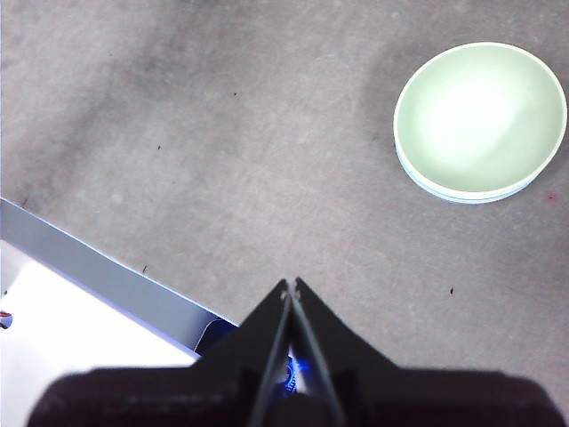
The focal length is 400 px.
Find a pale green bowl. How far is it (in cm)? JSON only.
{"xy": [481, 116], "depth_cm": 40.1}
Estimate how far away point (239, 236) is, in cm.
46.4
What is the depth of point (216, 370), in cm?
6.2
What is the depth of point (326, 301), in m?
0.421
